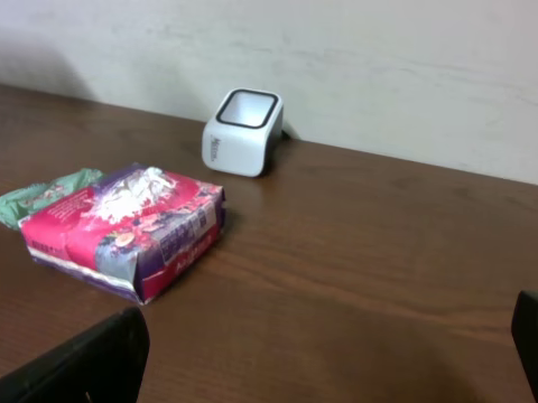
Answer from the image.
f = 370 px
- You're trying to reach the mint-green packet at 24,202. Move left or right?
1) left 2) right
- 1
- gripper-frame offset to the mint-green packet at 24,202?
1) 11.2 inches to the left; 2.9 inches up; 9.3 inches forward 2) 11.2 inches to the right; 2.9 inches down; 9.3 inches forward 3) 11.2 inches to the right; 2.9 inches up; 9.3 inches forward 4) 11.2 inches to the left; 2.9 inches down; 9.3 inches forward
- 4
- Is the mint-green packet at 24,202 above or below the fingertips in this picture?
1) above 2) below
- 1
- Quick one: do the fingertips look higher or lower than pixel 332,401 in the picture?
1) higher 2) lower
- 1
